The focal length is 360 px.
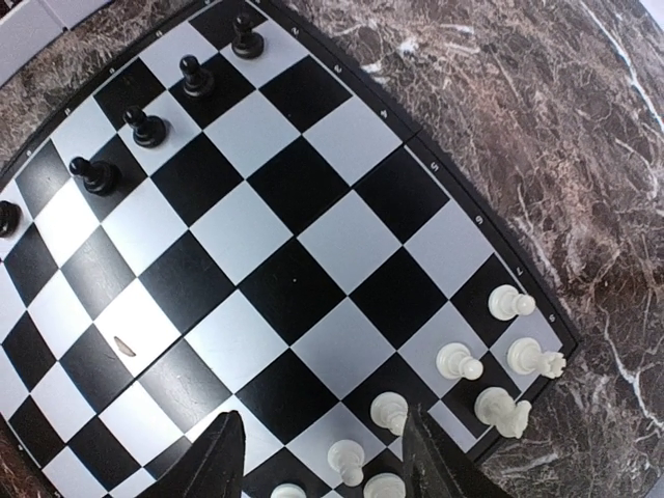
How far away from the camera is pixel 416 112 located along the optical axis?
0.172 metres

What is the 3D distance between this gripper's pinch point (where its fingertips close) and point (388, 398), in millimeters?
53

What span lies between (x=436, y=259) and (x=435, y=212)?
2.1 centimetres

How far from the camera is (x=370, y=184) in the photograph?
0.491 feet

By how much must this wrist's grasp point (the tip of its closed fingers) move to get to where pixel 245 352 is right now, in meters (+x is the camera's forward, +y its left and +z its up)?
(0.046, 0.032, 0.010)

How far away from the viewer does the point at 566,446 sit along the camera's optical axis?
0.523 feet

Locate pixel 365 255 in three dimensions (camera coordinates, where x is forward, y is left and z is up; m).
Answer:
(0.146, -0.018, -0.002)

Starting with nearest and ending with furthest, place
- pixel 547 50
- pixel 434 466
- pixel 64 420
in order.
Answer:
1. pixel 434 466
2. pixel 64 420
3. pixel 547 50

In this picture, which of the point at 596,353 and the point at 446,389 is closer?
the point at 446,389

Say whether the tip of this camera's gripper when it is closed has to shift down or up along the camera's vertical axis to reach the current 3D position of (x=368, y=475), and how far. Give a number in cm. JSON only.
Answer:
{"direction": "down", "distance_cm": 4.9}

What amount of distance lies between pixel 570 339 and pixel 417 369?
0.087 m

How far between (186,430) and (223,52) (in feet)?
0.579

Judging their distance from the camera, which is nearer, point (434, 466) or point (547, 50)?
point (434, 466)

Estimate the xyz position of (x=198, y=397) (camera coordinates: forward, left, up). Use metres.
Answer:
(0.136, 0.052, -0.063)

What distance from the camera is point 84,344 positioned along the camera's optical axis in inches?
5.29

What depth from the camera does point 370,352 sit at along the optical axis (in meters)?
0.142

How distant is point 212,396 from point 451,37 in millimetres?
230

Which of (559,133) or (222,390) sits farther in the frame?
(559,133)

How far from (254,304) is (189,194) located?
0.055 meters

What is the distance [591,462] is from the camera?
15.9cm

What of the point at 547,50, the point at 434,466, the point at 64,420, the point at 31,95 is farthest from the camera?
the point at 547,50

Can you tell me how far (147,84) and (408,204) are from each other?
0.451 ft

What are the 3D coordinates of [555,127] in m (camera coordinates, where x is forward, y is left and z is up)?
(0.177, -0.143, 0.075)

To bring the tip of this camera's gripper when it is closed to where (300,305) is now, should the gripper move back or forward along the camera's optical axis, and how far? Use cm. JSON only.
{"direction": "forward", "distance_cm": 4.9}

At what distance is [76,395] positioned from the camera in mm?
132

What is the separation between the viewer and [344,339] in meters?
0.142

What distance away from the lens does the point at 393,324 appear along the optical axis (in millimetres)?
144
